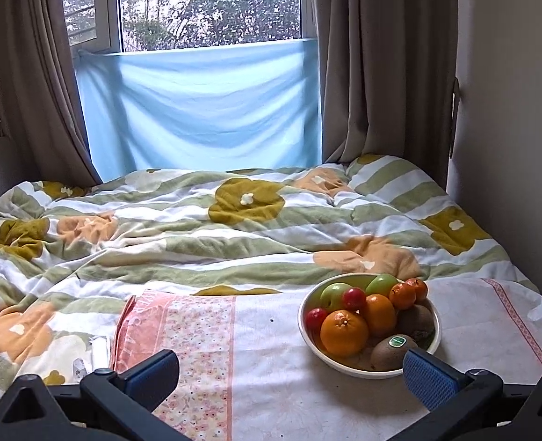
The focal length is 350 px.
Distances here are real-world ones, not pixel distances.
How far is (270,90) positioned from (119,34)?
31.30 inches

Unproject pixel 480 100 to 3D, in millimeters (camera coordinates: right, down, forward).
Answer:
(845, -531, 1199)

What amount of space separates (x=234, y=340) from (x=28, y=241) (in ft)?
3.098

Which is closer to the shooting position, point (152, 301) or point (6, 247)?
point (152, 301)

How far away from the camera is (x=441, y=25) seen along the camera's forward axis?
1.234 metres

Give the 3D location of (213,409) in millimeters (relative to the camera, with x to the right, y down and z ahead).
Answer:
(-72, 221, 366)

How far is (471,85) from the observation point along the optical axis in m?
1.242

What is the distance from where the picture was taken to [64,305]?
2.732 ft

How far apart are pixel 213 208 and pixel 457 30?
128.8 centimetres

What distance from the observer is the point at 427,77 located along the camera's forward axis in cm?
134.7

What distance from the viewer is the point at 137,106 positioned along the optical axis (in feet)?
5.104

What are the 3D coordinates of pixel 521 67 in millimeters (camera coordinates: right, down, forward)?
(855, -584, 909)

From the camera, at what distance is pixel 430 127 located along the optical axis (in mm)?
1458

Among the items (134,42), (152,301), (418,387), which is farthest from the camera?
(134,42)

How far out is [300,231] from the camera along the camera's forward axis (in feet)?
3.338

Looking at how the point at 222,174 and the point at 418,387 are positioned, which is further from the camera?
the point at 222,174

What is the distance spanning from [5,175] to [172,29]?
1.011m

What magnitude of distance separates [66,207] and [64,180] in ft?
1.281

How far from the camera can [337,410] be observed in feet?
1.172

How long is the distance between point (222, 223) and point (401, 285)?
2.479ft

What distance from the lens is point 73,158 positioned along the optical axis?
147.3 cm

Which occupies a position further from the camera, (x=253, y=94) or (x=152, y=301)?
(x=253, y=94)

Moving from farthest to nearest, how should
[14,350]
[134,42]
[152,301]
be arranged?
1. [134,42]
2. [14,350]
3. [152,301]
